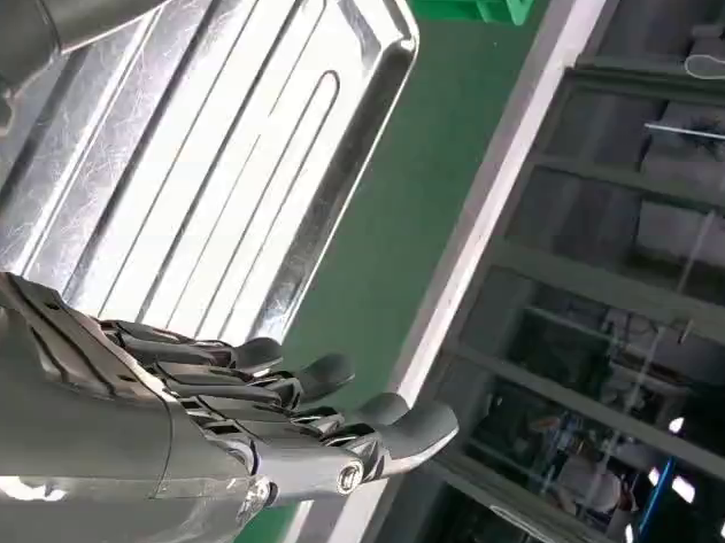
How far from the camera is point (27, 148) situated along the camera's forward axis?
0.19 metres

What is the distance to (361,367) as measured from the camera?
67.0 centimetres

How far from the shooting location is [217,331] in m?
0.31

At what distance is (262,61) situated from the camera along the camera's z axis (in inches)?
10.72

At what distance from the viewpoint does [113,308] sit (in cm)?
24.3
